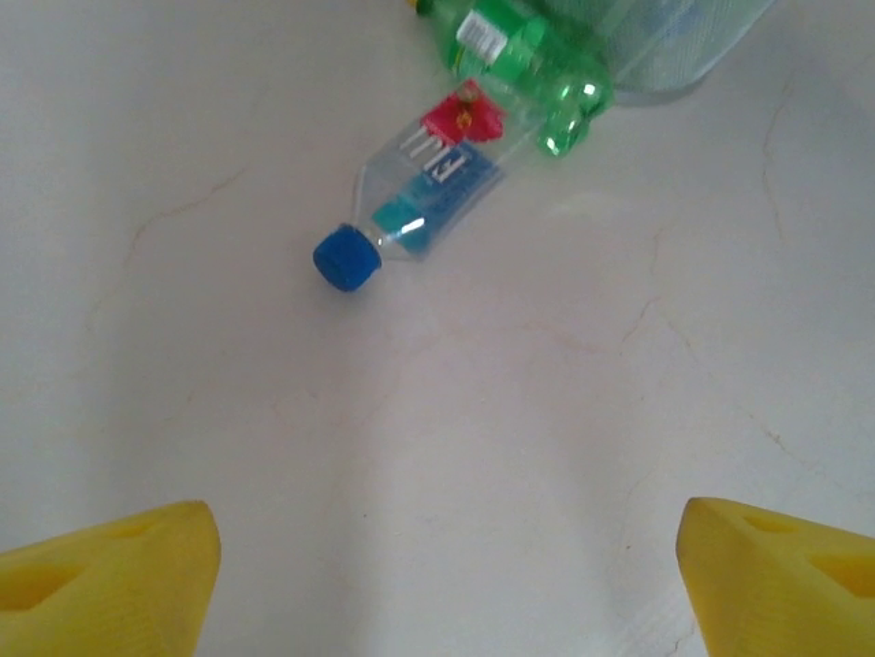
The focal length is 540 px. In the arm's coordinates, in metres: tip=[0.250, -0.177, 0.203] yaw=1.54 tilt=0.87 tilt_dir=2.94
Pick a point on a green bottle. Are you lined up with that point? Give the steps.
Green bottle: pixel (527, 70)
Where the gripper would land if it went straight down: (372, 548)
Gap right in the image ≈ 0.081 m
Gap up in the image ≈ 0.276 m
Image right, in the arm's axes = (cos(yaw), sin(yaw)) = (cos(1.54), sin(1.54)) = (0.031, 1.000)
Image up, in the arm's axes = (-sin(yaw), cos(yaw)) = (-1.000, 0.031)
Move = gap right * image right + gap up * image up = 0.081 * (0.031, 1.000) + 0.276 * (-1.000, 0.031) = (-0.273, 0.090) m
New position = tip + move = (0.250, -0.177) + (-0.273, 0.090) = (-0.023, -0.087) m
Length of the move = sqrt((-0.273)^2 + 0.090^2) = 0.287 m
Lined up (within 0.02 m)? 0.287 >= 0.02, so no
